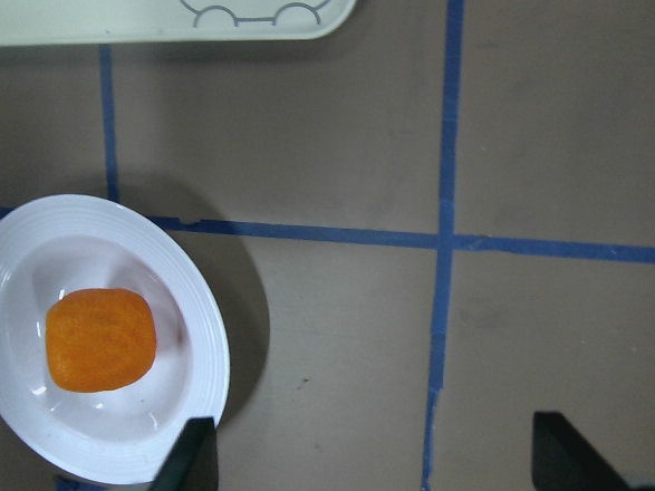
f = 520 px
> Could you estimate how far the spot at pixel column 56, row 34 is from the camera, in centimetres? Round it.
about 37cm
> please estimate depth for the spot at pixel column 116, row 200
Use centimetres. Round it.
about 39cm
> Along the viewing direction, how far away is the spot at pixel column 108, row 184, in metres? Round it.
about 0.39m
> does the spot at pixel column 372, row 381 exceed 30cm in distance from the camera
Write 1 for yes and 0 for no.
1
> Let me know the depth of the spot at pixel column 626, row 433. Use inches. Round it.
about 13in
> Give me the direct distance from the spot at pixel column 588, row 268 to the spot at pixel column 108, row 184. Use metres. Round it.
about 0.34m
